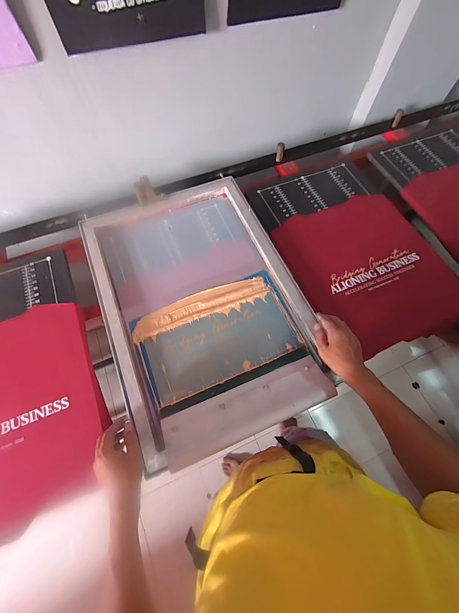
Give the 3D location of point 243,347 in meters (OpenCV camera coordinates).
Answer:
(0.033, 0.096, 0.607)

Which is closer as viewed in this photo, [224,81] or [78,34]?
[78,34]

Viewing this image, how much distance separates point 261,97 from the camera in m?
0.72

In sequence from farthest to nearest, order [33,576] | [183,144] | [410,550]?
[33,576] > [183,144] > [410,550]

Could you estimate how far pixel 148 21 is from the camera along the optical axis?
52.5 centimetres

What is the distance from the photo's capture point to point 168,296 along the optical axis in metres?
0.67

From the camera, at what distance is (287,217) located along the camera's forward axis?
2.517 ft

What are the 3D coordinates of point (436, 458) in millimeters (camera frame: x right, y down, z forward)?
(310, 227, 387)

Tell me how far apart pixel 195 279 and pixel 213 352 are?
0.688 ft

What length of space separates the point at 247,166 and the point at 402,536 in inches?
35.26

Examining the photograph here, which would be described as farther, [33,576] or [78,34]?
[33,576]

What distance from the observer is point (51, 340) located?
1.989ft

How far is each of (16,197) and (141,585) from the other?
36.65 inches

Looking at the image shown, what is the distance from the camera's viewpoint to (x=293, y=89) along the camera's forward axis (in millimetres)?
761

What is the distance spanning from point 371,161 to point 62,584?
2030mm

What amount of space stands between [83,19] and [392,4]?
2.581 feet

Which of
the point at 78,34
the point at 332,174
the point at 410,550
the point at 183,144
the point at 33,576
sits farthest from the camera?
the point at 33,576

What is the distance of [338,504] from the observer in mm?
275

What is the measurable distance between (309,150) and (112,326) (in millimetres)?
848

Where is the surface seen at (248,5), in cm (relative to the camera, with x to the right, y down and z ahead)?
(4.1, -65.1, 55.9)

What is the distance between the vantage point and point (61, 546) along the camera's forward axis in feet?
3.71

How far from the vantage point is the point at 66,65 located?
0.53 meters
